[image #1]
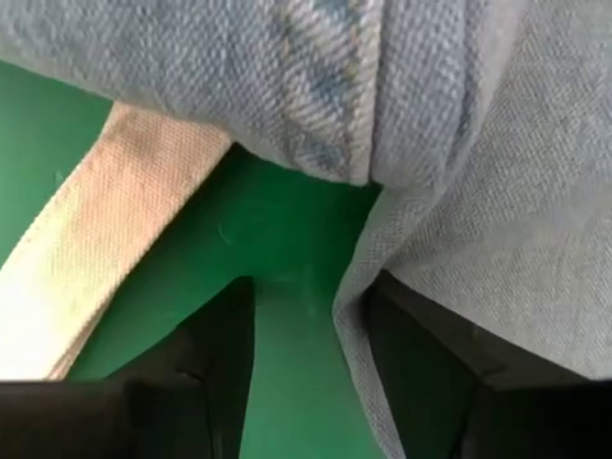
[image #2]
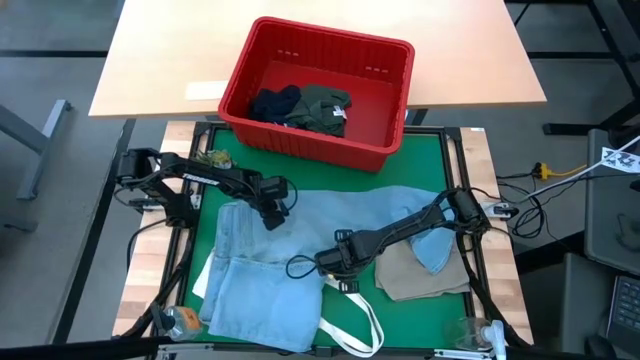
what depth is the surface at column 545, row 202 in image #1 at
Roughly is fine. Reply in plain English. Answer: It's roughly 96 mm from the lens.
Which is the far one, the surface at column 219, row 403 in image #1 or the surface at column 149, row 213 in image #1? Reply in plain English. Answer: My answer is the surface at column 149, row 213 in image #1.
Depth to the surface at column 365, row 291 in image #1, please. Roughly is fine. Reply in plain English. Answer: Somewhere near 102 mm.
